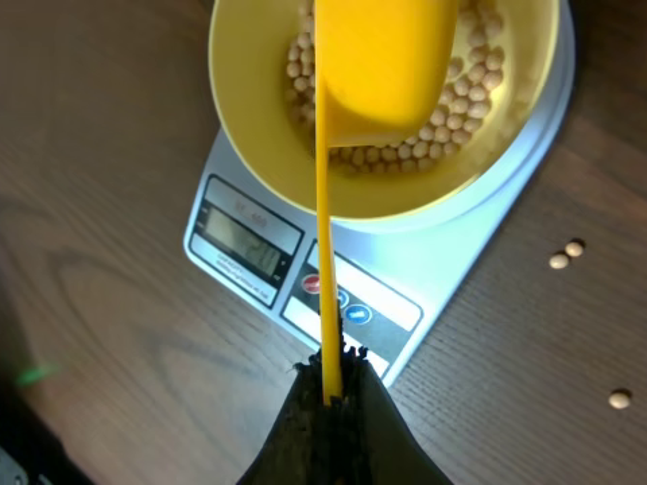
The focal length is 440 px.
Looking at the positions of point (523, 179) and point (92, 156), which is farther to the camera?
point (92, 156)

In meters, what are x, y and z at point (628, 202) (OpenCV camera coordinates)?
(0.134, -0.017, 0.191)

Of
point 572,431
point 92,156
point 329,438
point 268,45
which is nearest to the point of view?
point 329,438

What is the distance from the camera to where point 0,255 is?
37.8 centimetres

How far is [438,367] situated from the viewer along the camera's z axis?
0.780ft

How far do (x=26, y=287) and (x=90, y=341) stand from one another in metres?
0.082

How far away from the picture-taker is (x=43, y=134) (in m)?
0.332

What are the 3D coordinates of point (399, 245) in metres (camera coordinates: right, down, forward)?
(0.037, 0.002, 0.211)

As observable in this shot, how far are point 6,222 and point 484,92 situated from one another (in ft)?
1.276

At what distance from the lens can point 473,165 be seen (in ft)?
0.474

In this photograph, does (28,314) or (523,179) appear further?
(28,314)

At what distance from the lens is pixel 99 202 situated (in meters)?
0.319

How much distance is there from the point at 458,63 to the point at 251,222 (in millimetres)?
134

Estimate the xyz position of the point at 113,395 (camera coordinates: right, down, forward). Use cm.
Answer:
(-16.7, 12.2, 34.7)

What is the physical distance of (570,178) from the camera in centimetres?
19.8

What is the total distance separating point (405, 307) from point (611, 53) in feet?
0.472

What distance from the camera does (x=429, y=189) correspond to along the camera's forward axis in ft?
0.513

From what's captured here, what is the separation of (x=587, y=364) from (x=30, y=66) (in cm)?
41.4

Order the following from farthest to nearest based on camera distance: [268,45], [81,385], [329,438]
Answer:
1. [81,385]
2. [268,45]
3. [329,438]

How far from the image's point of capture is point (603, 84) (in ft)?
0.615

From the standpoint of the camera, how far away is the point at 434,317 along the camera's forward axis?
0.213 meters

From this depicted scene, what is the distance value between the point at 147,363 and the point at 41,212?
0.150 m
